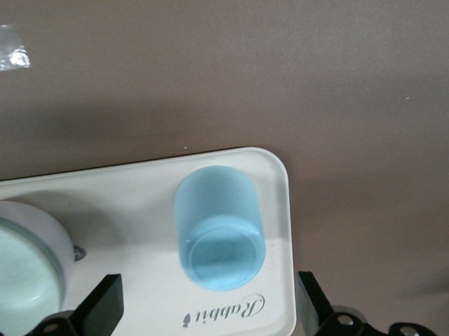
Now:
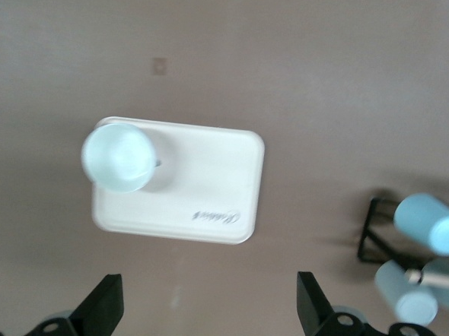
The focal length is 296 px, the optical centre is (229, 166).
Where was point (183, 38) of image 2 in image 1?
out of view
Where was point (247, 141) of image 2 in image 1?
[249, 165]
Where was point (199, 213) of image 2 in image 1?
[192, 315]
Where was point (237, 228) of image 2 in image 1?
[267, 320]
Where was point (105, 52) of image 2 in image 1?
out of view
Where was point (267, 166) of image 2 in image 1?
[297, 201]
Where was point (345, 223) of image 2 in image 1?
[446, 256]
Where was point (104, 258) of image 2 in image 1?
out of view
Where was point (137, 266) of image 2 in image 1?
out of view
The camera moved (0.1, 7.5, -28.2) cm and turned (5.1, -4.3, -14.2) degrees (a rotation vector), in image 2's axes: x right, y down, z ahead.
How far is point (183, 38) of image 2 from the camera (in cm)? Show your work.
In image 1: out of view, so can't triangulate
Depth ≈ 50.6 cm
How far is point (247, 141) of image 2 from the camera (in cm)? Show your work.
In image 1: (249, 165)
Lens distortion: small
With the camera's turn undone = (249, 165) rotated by (-5.1, 4.3, 14.2) degrees = (268, 199)
Parallax in y = 199 - 141 = 58 px
Pixels from centre = 199 - 166 = 33 px
Depth = (focal length · move down - pixels from centre · move ahead) / parallax = (296 · 7.5 - 33 · (-28.2)) / 58 = (2220 - (-930.6)) / 58 = 3150.6 / 58 = 54.3 cm
